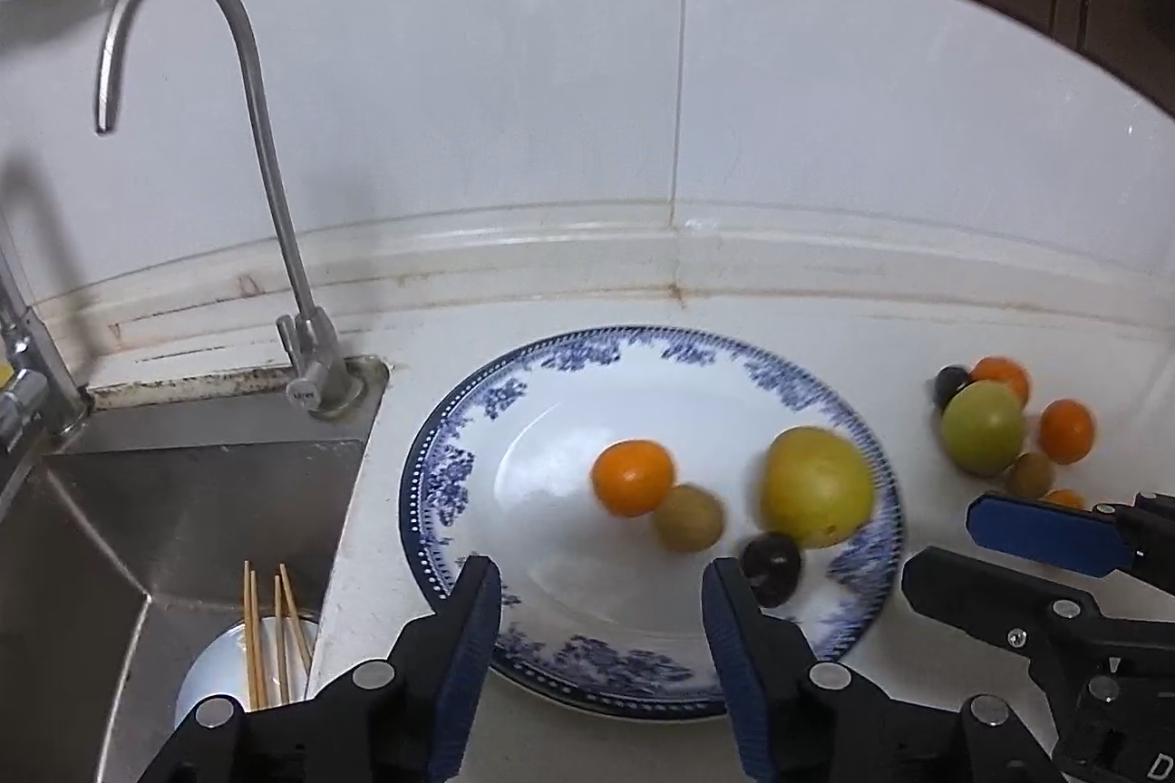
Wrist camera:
By true physical size, the smaller of the big yellow fruit located at (817,486) and the tan round fruit located at (690,517) is the tan round fruit.
To place the tan round fruit located at (690,517) at the blue-and-white plate located at (463,440), the robot would have to move it horizontally to the left in the image.
The side of the image the big yellow fruit located at (817,486) must move toward to reach the blue-and-white plate located at (463,440) is the left.
The horizontal direction the blue-and-white plate located at (463,440) must move in the image to reach the dark plum is right.
The blue-and-white plate located at (463,440) is the target; the vertical direction the dark plum needs to travel in the image is up.
